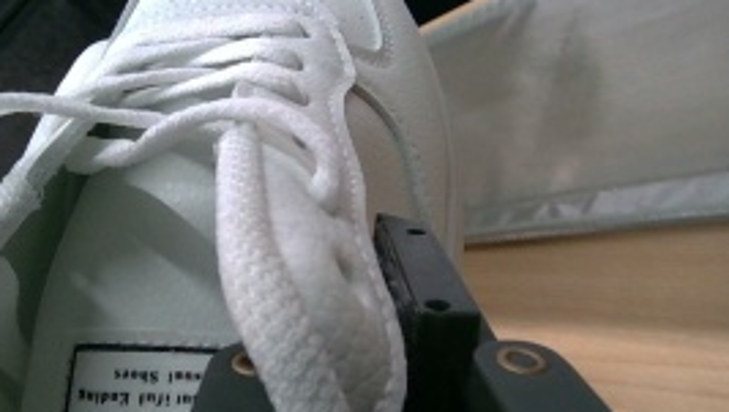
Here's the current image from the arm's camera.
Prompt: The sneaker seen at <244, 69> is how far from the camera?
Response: ~117 millimeters.

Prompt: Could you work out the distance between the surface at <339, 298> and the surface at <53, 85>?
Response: ~1360 millimeters.

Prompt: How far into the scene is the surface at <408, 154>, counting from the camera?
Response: ~155 millimeters.

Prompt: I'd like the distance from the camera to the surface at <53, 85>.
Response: ~1226 millimeters.

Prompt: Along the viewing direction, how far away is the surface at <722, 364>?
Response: ~243 millimeters.

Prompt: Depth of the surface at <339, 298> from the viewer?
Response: ~73 millimeters.

